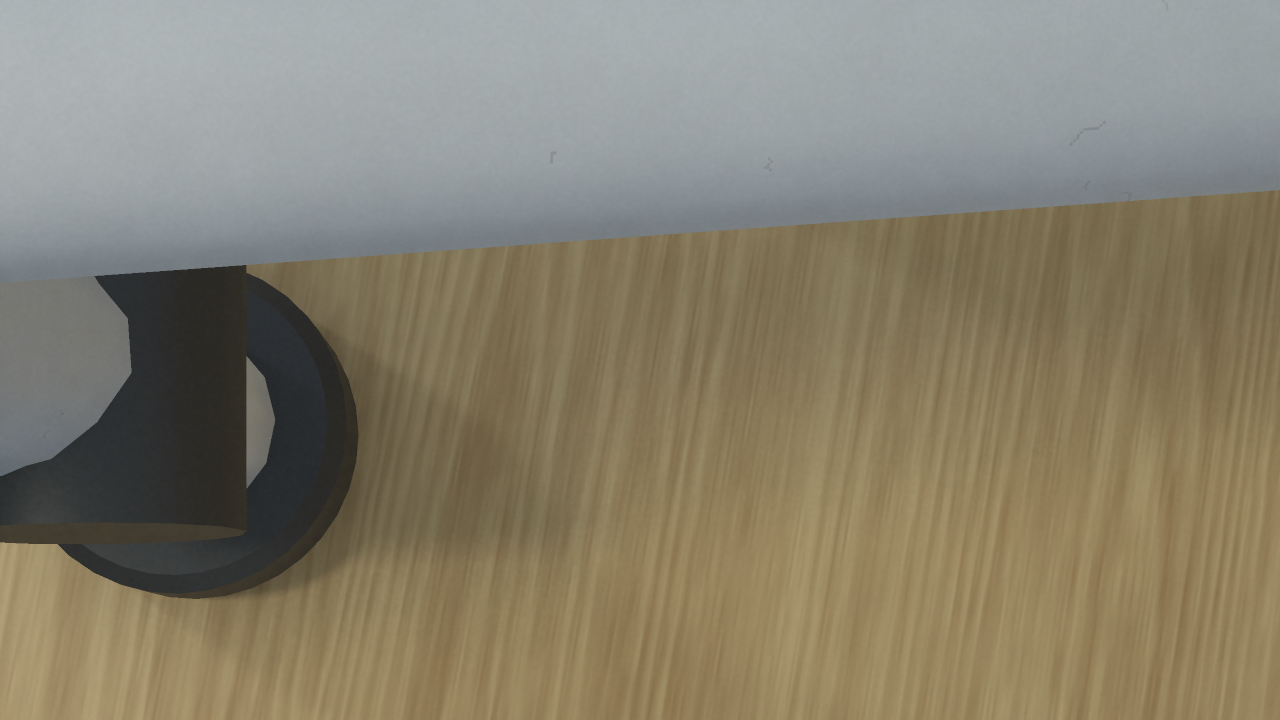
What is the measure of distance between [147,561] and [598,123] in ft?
0.98

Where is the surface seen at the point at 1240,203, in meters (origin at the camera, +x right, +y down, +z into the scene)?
(0.146, -0.038, 0.675)

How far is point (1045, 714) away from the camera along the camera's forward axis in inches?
25.95

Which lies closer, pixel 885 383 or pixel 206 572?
pixel 206 572

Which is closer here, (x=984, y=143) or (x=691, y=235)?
(x=984, y=143)

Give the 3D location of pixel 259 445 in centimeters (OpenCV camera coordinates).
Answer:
(-8.4, 1.9, 61.7)

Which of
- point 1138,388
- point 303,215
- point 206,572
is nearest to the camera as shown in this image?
point 303,215

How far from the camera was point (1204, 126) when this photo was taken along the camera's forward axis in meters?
0.38

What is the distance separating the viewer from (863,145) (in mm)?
369

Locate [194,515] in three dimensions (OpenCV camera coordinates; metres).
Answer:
(-0.083, 0.029, 0.517)

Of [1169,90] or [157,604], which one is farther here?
[157,604]

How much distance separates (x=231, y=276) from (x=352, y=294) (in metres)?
0.14

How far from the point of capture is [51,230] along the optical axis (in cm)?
35.0

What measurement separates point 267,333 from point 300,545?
0.05 m

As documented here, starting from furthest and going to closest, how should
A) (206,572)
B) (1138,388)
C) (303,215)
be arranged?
(1138,388) > (206,572) > (303,215)

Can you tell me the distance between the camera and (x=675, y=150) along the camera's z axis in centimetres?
36.3

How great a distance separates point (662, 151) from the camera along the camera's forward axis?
363 mm

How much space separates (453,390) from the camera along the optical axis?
2.196ft

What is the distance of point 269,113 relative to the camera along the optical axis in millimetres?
349

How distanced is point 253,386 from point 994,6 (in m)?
0.28

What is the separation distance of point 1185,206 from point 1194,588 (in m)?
0.09

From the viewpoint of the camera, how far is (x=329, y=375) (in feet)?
2.09
